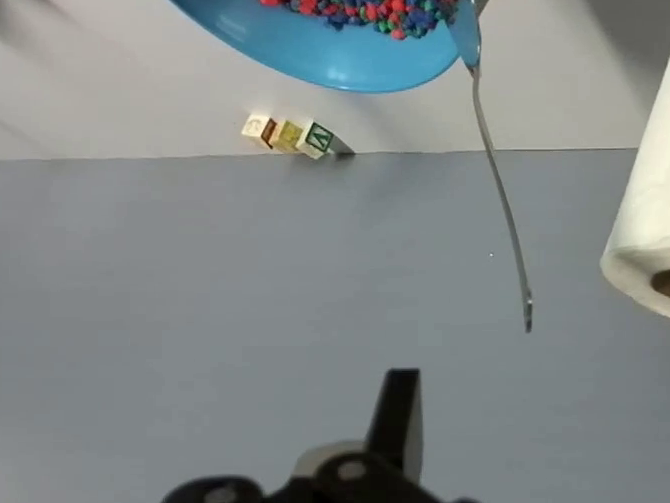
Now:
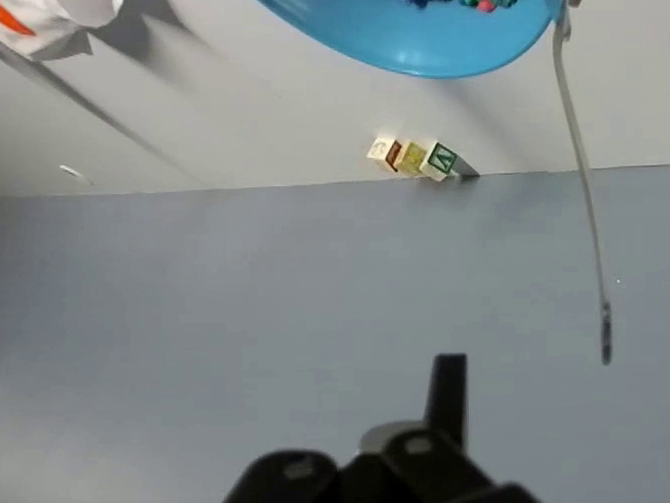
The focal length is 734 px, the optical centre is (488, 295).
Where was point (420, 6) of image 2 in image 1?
[337, 28]
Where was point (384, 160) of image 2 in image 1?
[259, 137]
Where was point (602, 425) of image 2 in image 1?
[480, 384]
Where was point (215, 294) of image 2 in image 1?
[73, 271]
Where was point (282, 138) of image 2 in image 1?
[146, 111]
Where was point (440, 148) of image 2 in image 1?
[316, 127]
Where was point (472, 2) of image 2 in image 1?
[386, 30]
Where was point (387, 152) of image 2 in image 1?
[262, 129]
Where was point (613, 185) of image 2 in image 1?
[483, 168]
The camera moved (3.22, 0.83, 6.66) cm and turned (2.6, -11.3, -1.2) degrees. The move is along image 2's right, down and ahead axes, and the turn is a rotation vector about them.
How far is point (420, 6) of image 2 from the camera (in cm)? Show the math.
Match in image 1: (337, 28)
Lens distortion: small
Without the rotation = (337, 28) rotated by (-2.6, 11.3, 1.2) degrees = (490, 69)
Disparity in x = 490 - 420 = 70 px
Pixels from centre = 490 - 488 = 2 px
Depth = (focal length * move right - pixels from centre * move ahead) / disparity = (734 * 3.22 - 2 * 6.66) / 70 = (2363.48 - 13.32) / 70 = 2350.16 / 70 = 33.6 cm
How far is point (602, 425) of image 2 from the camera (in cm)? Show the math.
Match in image 1: (480, 384)
Lens distortion: small
Without the rotation = (480, 384) rotated by (-2.6, 11.3, 1.2) degrees = (625, 421)
Disparity in x = 625 - 602 = 23 px
Pixels from centre = 625 - 488 = 137 px
Depth = (focal length * move right - pixels from centre * move ahead) / disparity = (734 * 3.22 - 137 * 6.66) / 23 = (2363.48 - 912.42) / 23 = 1451.06 / 23 = 63.1 cm
